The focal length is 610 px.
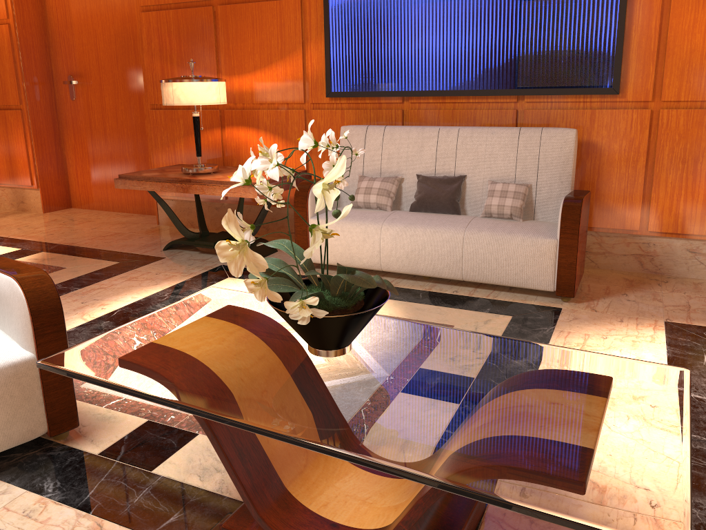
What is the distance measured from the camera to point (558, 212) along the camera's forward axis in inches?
147

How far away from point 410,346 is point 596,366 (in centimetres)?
48

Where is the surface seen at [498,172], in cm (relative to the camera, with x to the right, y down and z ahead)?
(92, -43, 385)

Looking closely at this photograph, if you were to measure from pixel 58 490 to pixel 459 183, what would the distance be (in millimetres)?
2805

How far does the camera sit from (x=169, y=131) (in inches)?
208

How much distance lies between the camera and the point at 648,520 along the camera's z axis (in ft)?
3.31

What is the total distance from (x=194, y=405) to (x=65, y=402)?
3.21ft

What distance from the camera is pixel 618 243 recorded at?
3.98 meters

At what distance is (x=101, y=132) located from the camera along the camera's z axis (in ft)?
20.1

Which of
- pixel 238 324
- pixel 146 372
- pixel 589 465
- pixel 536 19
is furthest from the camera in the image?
pixel 536 19

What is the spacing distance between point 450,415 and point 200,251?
3626 mm

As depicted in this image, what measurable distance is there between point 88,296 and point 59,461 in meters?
1.81

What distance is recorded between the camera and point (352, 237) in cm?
391

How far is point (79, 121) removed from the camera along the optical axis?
6213 mm

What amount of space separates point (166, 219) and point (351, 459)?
15.6 feet

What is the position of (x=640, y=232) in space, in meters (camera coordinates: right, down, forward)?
(1.83, -0.05, 3.89)

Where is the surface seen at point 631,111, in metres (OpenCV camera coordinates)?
(1.70, -0.79, 3.73)

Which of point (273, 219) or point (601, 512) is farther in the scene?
point (273, 219)

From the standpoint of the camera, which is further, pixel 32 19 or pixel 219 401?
pixel 32 19

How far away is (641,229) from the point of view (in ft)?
12.7

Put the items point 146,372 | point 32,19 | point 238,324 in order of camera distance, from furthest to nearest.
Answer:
point 32,19
point 238,324
point 146,372

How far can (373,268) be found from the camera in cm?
391

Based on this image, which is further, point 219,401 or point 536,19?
point 536,19
